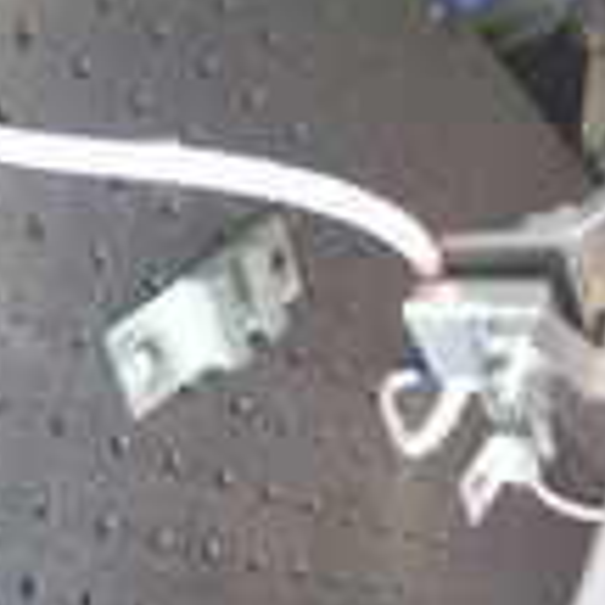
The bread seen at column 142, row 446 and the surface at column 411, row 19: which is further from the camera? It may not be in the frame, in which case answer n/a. n/a
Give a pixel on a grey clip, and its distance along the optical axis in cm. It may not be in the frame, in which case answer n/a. column 210, row 327, 23.2 cm
